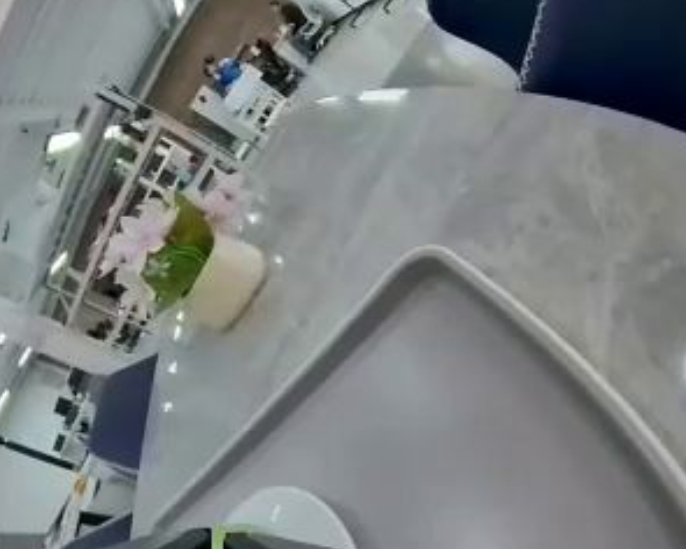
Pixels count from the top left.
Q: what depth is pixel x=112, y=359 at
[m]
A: About 2.48 meters from the camera.
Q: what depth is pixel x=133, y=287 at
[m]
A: About 0.35 meters from the camera.
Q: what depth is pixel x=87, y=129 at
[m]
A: About 1.89 meters from the camera.
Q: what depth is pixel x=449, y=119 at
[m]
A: About 0.31 meters from the camera.
